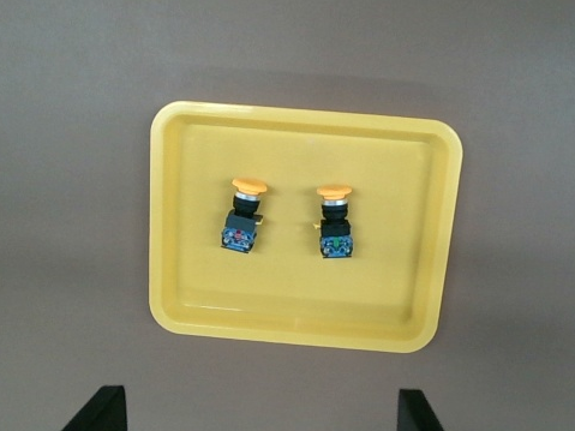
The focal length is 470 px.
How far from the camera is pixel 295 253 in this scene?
55.0 centimetres

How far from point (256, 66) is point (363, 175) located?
0.554ft

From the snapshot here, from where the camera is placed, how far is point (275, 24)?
19.90 inches

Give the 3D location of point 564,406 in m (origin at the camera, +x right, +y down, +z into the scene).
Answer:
(0.346, 0.238, 0.559)

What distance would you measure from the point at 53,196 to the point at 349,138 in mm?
354

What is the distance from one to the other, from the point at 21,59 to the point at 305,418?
54.4 centimetres

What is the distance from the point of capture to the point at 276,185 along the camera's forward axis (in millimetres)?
537

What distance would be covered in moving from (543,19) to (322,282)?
0.373 metres

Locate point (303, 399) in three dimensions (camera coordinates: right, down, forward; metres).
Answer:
(0.020, 0.233, 0.580)

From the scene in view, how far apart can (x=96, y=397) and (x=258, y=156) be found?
412mm

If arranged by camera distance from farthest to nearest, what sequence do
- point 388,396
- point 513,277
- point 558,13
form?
point 388,396
point 513,277
point 558,13

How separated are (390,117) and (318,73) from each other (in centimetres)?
9.2

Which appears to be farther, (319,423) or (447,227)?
(319,423)

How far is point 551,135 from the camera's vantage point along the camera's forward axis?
1.659 ft

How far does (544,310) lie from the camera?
1.771ft

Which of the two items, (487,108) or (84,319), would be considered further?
(84,319)

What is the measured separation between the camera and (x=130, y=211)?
552 millimetres

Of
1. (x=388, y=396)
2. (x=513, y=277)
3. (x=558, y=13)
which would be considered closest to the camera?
(x=558, y=13)

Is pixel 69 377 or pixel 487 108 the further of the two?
pixel 69 377

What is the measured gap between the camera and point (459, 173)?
1.622 feet

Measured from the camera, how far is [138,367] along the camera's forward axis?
587 mm

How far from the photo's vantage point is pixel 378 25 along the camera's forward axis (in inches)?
19.64

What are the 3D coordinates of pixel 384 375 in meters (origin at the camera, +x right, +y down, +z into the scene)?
(0.121, 0.198, 0.567)
